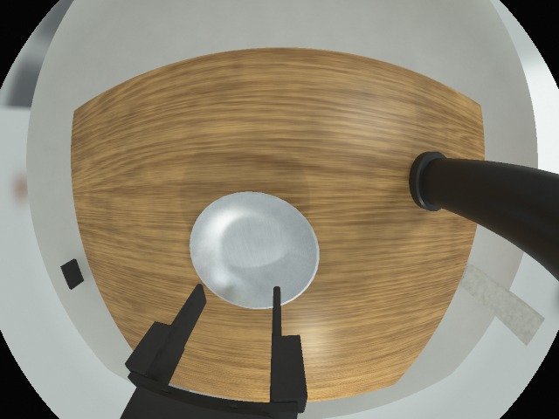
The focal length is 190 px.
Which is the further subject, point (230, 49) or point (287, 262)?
point (230, 49)

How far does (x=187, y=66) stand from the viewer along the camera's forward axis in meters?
0.195

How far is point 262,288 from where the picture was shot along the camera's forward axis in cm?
25.3

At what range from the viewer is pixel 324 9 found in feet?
2.527

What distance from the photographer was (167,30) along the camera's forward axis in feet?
2.614

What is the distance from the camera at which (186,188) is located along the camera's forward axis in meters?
0.235

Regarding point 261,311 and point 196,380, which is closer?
point 261,311

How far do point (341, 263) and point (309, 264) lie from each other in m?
0.058

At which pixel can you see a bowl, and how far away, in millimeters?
[253, 250], 248 millimeters

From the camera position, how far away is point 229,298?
23.7 cm

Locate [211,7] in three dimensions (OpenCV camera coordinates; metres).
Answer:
(-0.508, -1.519, 0.762)

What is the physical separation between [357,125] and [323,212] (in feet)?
0.406

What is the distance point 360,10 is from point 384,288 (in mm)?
1746

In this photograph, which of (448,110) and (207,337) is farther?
(207,337)

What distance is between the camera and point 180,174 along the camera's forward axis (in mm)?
231

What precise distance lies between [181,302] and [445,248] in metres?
0.494

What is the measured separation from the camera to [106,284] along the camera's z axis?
0.286 m

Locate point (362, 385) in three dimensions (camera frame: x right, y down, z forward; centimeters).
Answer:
(25.5, 53.7, 35.8)
